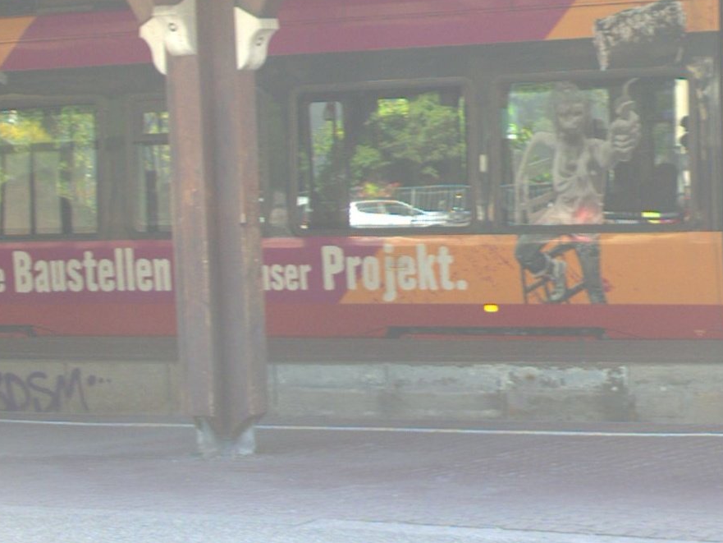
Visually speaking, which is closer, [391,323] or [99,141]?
[391,323]

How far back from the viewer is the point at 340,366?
2151cm

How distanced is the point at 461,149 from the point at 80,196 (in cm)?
364

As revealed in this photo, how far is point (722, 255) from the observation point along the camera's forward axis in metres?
22.0

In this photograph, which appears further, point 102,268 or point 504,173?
point 102,268

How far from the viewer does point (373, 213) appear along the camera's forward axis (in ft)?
86.7

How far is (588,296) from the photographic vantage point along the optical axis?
22842 mm

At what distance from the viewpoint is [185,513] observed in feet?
41.8

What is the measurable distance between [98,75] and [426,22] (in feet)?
11.5

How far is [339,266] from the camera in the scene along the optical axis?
79.2ft

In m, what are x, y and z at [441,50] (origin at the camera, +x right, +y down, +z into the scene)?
(0.67, -1.83, 23.43)

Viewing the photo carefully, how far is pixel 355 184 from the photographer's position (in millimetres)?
24042

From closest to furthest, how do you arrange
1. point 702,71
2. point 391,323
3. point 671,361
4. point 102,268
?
1. point 671,361
2. point 702,71
3. point 391,323
4. point 102,268

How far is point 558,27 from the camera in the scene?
2276cm

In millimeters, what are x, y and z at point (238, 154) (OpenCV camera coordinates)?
(-651, -611, 14914)

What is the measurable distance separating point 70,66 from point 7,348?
2861 millimetres

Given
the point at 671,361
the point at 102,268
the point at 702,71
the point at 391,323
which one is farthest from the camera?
the point at 102,268

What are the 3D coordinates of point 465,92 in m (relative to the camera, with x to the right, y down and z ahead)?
(0.87, -1.48, 23.31)

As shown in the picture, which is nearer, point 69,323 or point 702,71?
point 702,71

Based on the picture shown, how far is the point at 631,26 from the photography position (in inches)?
880

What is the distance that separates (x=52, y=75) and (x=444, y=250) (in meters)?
4.56

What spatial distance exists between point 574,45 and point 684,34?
102cm

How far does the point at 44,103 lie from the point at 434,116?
3588mm
